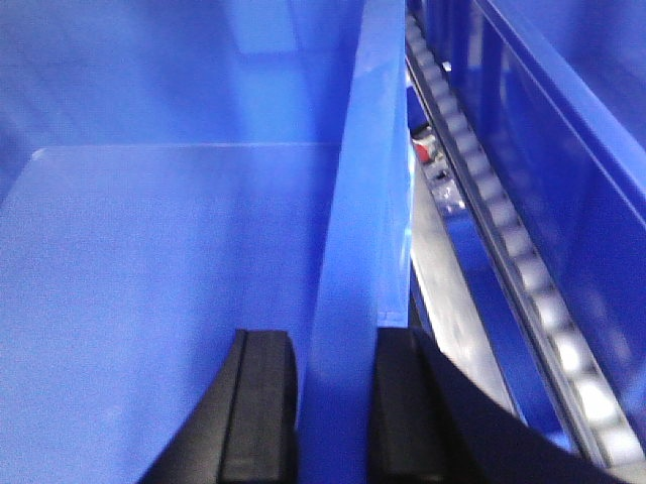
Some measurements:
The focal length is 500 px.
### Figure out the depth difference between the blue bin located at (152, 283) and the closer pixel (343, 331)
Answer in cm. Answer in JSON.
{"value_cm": 21.1}

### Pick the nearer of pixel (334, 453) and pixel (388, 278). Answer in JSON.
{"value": "pixel (334, 453)"}

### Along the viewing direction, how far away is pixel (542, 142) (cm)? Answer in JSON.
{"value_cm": 36.5}

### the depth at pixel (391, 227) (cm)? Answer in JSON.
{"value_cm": 17.0}

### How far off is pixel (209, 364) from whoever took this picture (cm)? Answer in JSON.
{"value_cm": 28.8}

